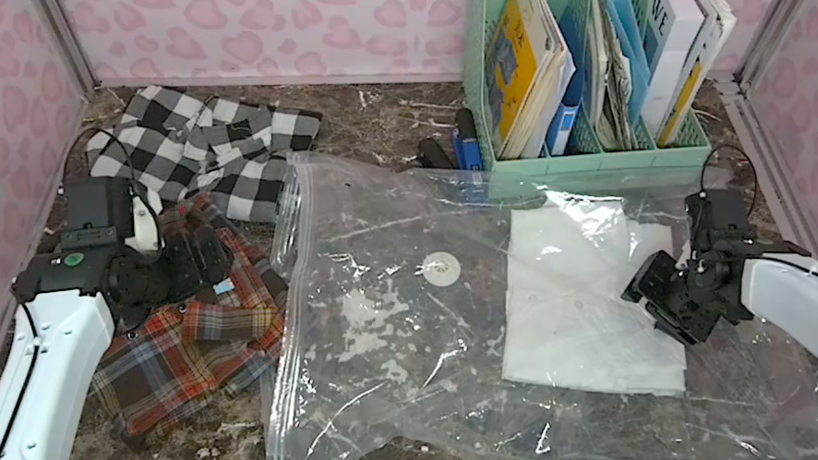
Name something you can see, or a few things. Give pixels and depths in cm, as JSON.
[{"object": "white book", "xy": [673, 72], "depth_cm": 101.1}, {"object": "yellow book", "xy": [530, 64], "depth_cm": 95.7}, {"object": "blue folder", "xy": [627, 35], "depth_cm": 94.6}, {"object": "green desk file organizer", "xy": [578, 61], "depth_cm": 89.4}]
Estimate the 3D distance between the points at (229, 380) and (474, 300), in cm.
34.2
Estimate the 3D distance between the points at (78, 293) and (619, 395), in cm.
66.7
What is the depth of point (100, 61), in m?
1.250
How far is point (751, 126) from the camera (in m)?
1.189
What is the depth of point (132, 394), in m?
0.860
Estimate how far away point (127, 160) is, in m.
1.097
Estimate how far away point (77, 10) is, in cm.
116.2
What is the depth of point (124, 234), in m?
0.667
